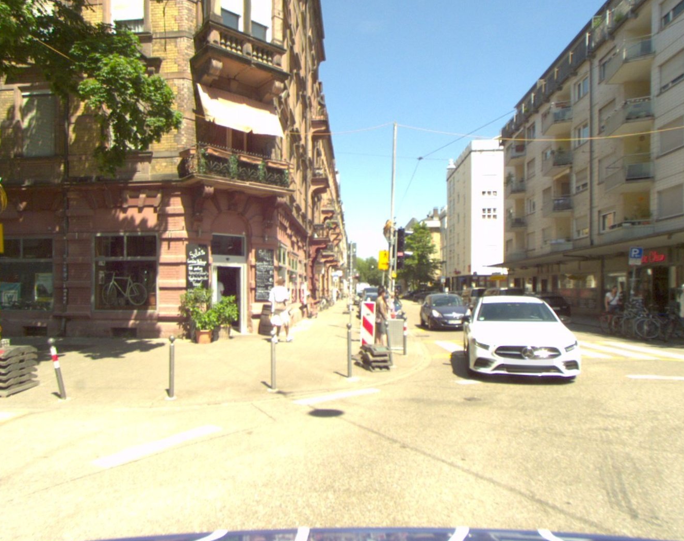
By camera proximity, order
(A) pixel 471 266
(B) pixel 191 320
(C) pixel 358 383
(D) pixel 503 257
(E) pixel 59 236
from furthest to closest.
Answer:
(A) pixel 471 266 > (D) pixel 503 257 > (E) pixel 59 236 > (B) pixel 191 320 > (C) pixel 358 383

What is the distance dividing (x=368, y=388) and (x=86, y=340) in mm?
8553

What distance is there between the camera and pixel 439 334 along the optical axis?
19166mm

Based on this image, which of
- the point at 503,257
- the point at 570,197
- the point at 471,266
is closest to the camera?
the point at 570,197

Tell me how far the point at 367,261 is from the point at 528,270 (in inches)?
977

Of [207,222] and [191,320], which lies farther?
[207,222]

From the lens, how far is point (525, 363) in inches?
316

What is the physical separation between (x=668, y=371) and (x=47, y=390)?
1241 centimetres

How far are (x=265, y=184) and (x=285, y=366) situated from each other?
245 inches

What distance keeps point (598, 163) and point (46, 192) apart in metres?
26.4

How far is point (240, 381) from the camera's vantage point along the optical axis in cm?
845

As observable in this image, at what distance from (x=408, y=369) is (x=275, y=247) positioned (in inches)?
329

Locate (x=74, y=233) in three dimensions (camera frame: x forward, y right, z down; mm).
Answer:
(12660, -7603, -1042)

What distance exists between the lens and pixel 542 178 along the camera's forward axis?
32.9 m

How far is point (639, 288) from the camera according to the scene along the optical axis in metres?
24.2

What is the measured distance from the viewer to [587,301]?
2828 cm

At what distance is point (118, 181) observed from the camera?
12621 mm

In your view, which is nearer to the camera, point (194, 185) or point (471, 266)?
point (194, 185)

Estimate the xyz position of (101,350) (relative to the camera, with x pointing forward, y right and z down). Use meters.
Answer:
(11.31, -6.13, 2.04)

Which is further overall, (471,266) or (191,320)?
(471,266)

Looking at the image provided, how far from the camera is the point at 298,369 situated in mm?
9655

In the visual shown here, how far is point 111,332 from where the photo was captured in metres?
12.4

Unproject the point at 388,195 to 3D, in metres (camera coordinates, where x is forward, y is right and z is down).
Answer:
(12.70, 1.13, -1.96)
